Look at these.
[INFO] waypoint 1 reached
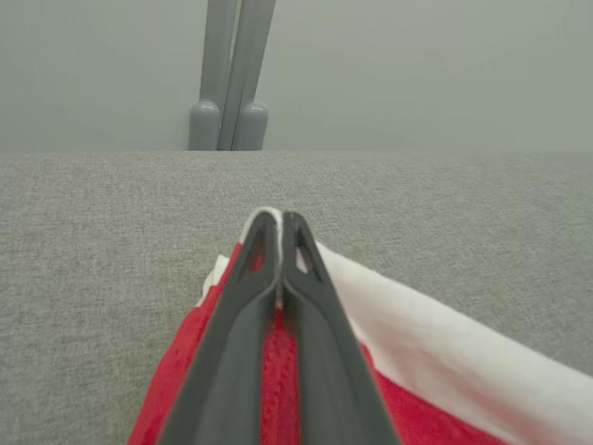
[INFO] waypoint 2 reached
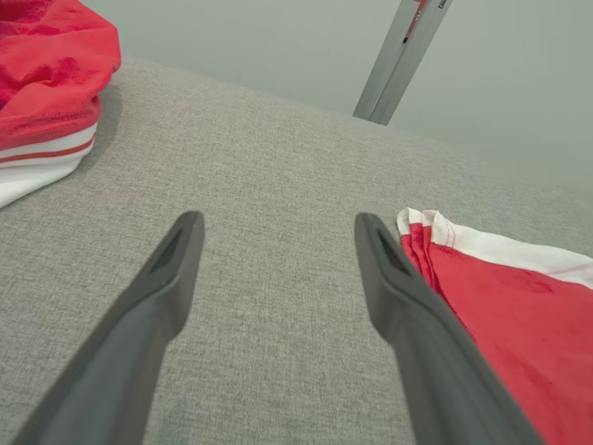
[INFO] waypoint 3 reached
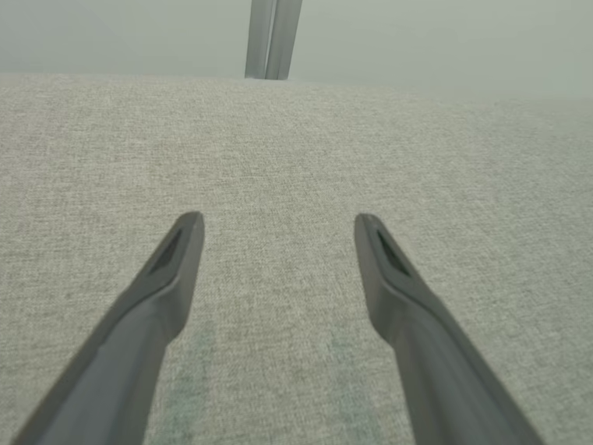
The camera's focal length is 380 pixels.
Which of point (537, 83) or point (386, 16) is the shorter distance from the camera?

Of point (537, 83) and point (386, 16), nearest the camera position is point (386, 16).

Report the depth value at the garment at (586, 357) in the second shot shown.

The camera sees the garment at (586, 357) in the second shot shown at a depth of 8.5in.

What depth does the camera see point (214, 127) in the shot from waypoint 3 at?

Point (214, 127) in the shot from waypoint 3 lies at roughly 8.9in from the camera.

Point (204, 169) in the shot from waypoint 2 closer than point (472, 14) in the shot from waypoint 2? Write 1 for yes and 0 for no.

1

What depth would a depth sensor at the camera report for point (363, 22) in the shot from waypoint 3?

Point (363, 22) in the shot from waypoint 3 lies at roughly 23.5in from the camera.

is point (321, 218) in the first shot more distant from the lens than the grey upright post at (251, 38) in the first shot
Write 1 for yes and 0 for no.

0

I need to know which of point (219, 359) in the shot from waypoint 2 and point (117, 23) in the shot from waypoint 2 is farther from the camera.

From the camera's viewpoint, the farther of point (219, 359) in the shot from waypoint 2 and point (117, 23) in the shot from waypoint 2 is point (117, 23) in the shot from waypoint 2.

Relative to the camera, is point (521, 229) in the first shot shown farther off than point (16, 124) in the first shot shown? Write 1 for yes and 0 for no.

0

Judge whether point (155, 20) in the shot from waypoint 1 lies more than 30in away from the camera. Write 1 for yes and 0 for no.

0

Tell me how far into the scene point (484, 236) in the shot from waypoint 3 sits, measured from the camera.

Relative to the camera, point (484, 236) in the shot from waypoint 3 sits at a depth of 7.7in.

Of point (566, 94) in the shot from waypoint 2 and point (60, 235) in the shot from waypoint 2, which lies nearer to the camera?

Of the two, point (566, 94) in the shot from waypoint 2 and point (60, 235) in the shot from waypoint 2, the one nearest the camera is point (60, 235) in the shot from waypoint 2.

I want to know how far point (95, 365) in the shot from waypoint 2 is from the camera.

The distance between the camera and point (95, 365) in the shot from waypoint 2 comes out to 2.4in.

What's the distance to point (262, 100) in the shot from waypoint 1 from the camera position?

Point (262, 100) in the shot from waypoint 1 is at a depth of 20.0in.

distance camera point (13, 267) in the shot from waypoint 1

Along the camera's viewing axis, point (13, 267) in the shot from waypoint 1 is 5.2in out.

